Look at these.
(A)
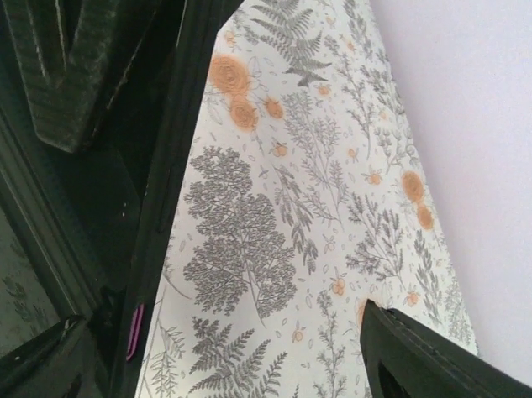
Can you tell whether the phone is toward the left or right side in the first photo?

left

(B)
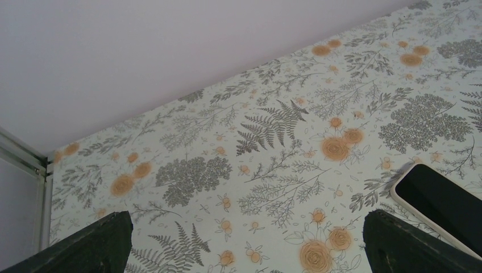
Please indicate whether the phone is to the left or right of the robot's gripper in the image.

right

